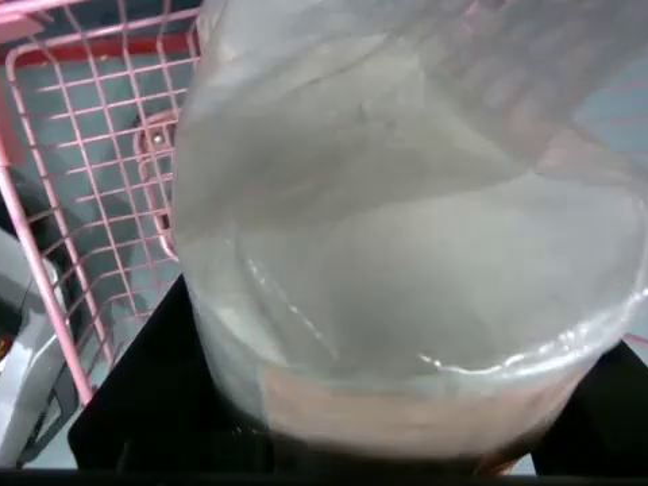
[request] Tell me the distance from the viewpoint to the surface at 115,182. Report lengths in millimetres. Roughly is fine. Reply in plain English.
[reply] About 810 mm from the camera.
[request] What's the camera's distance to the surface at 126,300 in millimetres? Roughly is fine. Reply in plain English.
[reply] Looks like 852 mm.
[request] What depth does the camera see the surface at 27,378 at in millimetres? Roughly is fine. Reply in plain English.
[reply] It's 723 mm away.
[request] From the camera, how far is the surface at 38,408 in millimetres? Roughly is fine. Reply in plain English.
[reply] About 763 mm.
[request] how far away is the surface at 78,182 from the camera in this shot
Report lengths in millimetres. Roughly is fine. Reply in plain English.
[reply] The surface at 78,182 sits about 804 mm away.
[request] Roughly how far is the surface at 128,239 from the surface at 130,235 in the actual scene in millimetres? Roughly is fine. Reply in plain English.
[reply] Just about 8 mm.
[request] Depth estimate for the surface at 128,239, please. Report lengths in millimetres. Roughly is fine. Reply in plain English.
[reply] It's about 830 mm away.
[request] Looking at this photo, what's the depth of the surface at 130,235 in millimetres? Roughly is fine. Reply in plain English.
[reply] About 830 mm from the camera.
